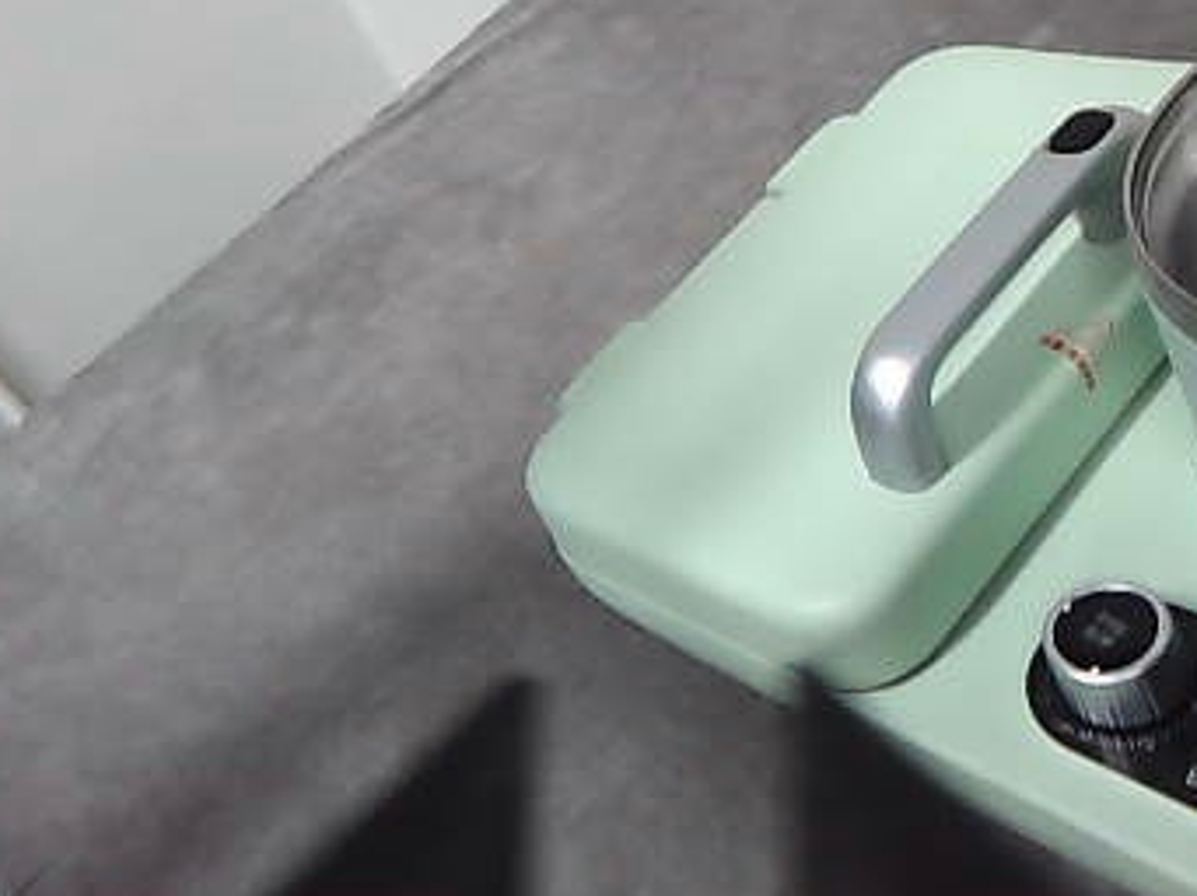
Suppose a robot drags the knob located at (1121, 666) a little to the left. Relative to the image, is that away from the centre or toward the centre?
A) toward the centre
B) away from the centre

A

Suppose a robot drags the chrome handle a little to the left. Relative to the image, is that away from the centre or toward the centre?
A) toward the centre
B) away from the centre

A

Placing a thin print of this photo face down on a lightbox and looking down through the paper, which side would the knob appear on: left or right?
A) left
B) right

A

